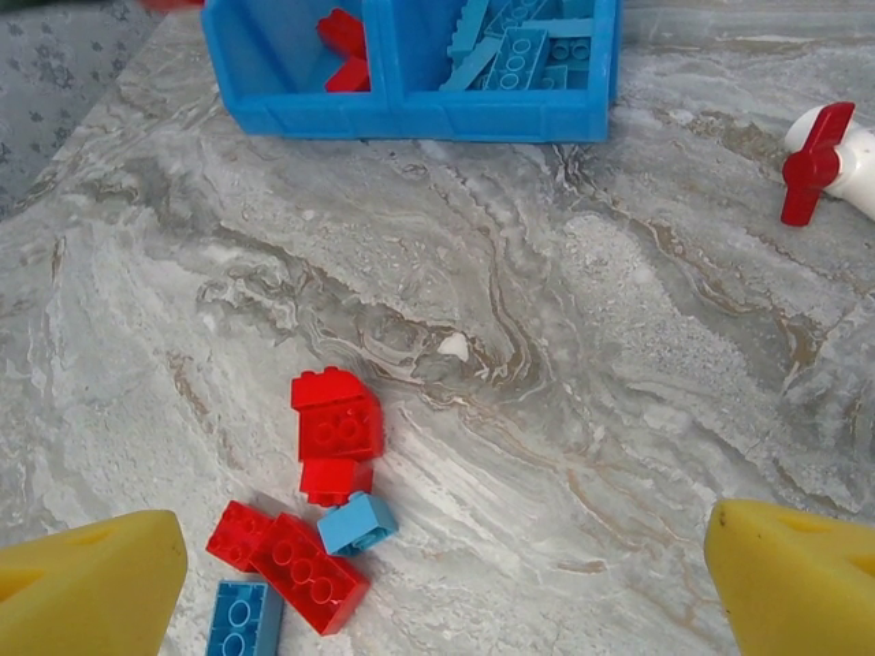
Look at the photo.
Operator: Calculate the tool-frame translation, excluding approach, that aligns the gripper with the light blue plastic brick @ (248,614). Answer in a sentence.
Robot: To center the light blue plastic brick @ (248,614) on the tool axis, the gripper moves 10.5 cm left and 19.1 cm down.
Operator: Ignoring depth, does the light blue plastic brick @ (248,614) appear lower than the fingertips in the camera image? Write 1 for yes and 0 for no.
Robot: 1.
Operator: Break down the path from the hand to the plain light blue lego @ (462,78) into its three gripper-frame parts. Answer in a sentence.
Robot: Move 1.8 cm right, 7.2 cm up and 38.0 cm forward.
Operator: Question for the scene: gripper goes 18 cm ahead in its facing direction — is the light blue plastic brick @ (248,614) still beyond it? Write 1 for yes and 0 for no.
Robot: 0
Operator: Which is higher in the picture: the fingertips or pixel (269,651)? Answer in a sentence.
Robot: The fingertips are higher in the picture.
